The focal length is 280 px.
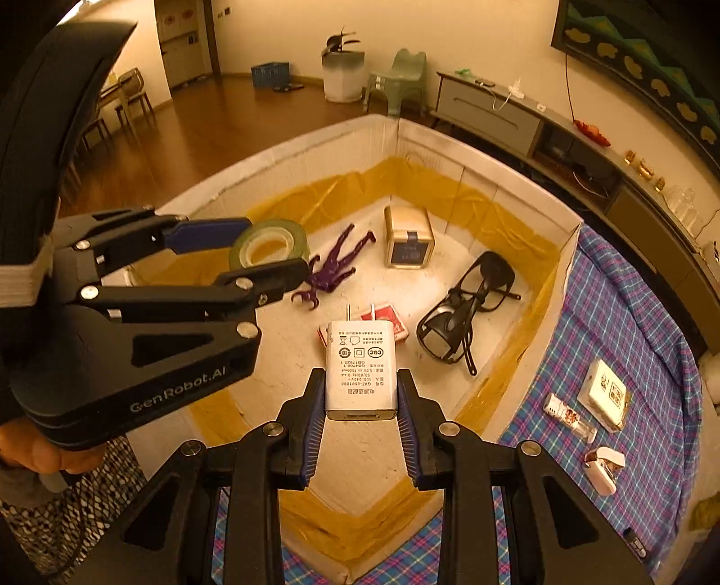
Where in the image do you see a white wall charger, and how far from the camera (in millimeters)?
[361,365], 112 millimeters

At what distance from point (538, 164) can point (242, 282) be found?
4.945 feet

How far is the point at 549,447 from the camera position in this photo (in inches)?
7.41

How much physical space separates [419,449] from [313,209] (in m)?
0.23

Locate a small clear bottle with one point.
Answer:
(569, 416)

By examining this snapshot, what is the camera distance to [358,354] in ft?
0.38

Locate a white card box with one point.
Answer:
(605,396)

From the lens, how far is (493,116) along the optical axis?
1048 millimetres

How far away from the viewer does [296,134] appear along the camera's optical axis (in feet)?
4.66

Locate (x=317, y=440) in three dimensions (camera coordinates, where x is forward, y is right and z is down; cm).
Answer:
(8.4, -1.4, 4.5)

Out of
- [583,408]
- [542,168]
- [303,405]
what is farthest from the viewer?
[542,168]

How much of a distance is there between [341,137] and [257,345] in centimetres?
21.2

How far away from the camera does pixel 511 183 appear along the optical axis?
0.21m

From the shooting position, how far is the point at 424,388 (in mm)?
221

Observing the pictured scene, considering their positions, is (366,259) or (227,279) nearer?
(227,279)

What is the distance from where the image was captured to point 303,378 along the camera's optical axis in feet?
0.74

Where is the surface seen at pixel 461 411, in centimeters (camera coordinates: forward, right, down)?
(19.5, 7.9, 8.3)

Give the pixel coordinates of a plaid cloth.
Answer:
(621, 315)

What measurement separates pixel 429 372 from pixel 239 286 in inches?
7.05

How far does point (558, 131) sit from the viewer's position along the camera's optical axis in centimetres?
102.3

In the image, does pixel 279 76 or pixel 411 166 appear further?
pixel 279 76
